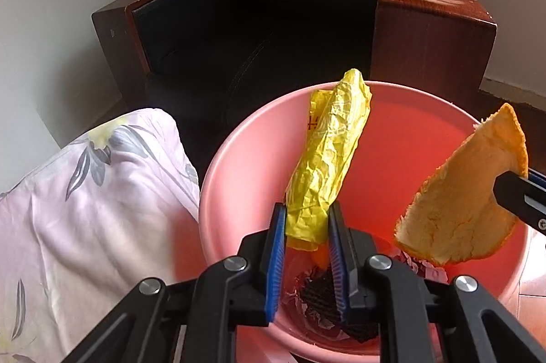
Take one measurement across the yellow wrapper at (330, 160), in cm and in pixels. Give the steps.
Physical size ~ 2.2 cm
Edges: (302, 153), (349, 165)
Apparent size = sqrt((349 - 302)**2 + (165 - 153)**2) = 49 px
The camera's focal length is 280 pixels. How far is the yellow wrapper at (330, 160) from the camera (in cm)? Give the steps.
Depth = focal length * physical size / apparent size = 280 * 2.2 / 49 = 12.6 cm
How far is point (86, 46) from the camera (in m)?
0.82
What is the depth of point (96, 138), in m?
0.24
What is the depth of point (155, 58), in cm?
63.6
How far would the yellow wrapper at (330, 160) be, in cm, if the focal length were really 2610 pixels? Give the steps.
Depth = focal length * physical size / apparent size = 2610 * 2.2 / 49 = 117.2 cm
